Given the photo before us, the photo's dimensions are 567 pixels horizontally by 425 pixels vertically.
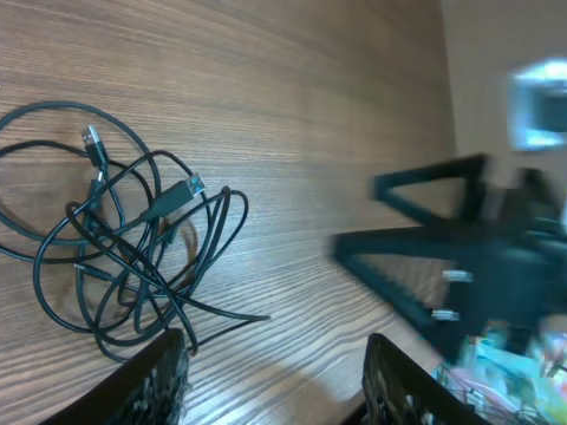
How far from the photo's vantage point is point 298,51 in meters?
0.481

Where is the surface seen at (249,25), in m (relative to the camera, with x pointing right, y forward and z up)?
(-0.037, 0.421, 0.207)

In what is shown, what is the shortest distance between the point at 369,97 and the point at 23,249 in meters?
0.518

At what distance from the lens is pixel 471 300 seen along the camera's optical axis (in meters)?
0.163

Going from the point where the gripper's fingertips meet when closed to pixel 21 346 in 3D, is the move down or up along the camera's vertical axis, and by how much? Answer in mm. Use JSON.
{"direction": "down", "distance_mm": 54}

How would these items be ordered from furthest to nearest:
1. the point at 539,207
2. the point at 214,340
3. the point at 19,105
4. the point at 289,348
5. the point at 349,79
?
the point at 349,79 → the point at 289,348 → the point at 214,340 → the point at 19,105 → the point at 539,207

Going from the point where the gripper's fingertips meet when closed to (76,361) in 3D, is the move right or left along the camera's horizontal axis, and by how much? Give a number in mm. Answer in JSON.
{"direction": "left", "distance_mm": 147}

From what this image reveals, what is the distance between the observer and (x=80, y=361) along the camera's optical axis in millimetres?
272

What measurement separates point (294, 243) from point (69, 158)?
0.849 feet

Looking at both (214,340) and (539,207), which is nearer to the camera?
(539,207)

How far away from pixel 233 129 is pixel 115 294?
0.196 meters

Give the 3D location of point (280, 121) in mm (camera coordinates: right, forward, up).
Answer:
(-4, 449, 107)

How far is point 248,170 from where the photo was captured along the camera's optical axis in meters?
0.406

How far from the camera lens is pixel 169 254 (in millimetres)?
331

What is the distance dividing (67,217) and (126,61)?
0.454 feet

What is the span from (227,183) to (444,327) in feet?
0.850

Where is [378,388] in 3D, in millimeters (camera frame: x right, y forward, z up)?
(20, 82, -38)

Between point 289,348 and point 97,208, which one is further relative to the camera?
point 289,348

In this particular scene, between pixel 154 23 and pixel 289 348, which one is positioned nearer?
pixel 154 23

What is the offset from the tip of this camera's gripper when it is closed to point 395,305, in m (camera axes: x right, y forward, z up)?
(0.056, 0.092, -0.011)

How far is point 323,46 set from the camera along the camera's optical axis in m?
0.522

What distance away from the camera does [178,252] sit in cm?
33.8

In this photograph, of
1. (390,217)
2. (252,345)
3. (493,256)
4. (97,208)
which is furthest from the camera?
(390,217)

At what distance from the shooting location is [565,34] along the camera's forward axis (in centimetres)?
76.9

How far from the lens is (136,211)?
1.020 ft

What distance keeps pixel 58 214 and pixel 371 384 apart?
257 mm

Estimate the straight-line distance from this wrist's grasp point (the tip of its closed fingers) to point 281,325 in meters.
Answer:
0.348
